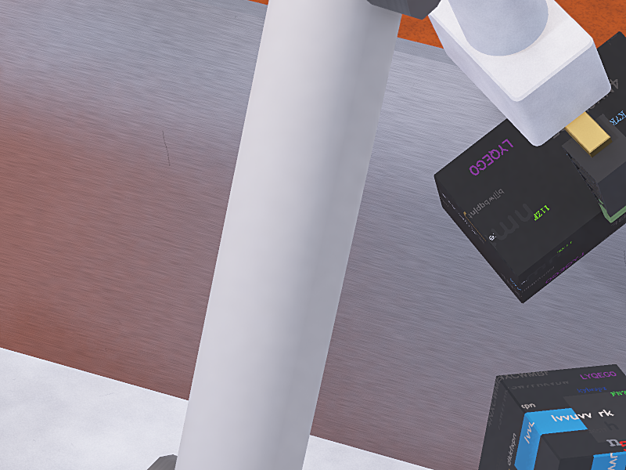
Question: Can you tell how far point (59,447) is from the camera?
1) 1.47 m
2) 3.98 m
3) 2.42 m
4) 0.89 m
Answer: 1) 1.47 m

Question: Estimate how far the box at (532,194) lies from point (554,256) in the physical scene.
Answer: 0.04 m

Question: Where along the depth axis is the box at (532,194), counting from the camera?
1) 1.48 m
2) 2.70 m
Answer: 1) 1.48 m

